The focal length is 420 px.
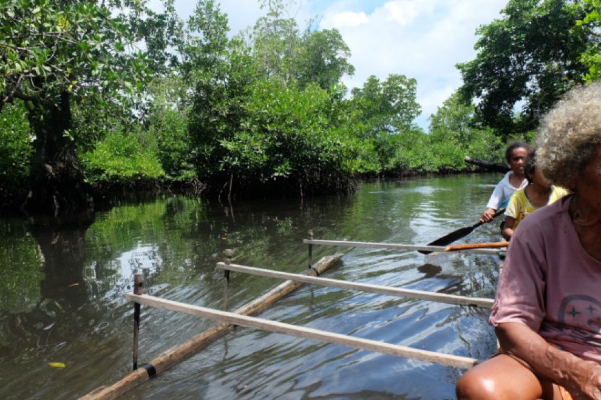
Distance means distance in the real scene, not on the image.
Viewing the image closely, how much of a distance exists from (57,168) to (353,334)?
14200 millimetres

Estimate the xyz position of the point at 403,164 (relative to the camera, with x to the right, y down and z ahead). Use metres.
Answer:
(9.52, -3.27, 38.59)

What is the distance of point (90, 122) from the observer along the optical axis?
970 cm

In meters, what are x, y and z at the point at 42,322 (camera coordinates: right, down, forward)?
(-2.58, 1.23, 4.25)

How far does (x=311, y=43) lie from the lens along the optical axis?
122 ft

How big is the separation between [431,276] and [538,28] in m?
19.4

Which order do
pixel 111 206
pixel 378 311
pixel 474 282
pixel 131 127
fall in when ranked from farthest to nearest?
1. pixel 111 206
2. pixel 131 127
3. pixel 474 282
4. pixel 378 311

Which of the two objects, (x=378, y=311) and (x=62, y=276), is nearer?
(x=378, y=311)

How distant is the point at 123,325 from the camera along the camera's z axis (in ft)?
13.5

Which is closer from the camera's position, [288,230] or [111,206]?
[288,230]

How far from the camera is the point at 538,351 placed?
1.39 meters

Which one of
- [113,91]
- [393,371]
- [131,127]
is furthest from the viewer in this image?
[131,127]

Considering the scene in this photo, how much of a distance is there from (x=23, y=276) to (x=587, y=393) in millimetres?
6942

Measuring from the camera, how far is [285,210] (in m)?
13.4

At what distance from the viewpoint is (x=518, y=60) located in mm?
21230

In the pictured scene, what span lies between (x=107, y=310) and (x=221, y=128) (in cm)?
1251

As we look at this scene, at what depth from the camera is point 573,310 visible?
149cm

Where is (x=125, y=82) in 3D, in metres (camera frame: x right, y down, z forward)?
(-2.43, -1.64, 5.97)

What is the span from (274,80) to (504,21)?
12099mm

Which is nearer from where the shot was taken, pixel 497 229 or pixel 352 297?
pixel 352 297

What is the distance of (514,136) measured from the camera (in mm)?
25940

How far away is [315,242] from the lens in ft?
18.2

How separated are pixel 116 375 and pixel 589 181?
322 cm
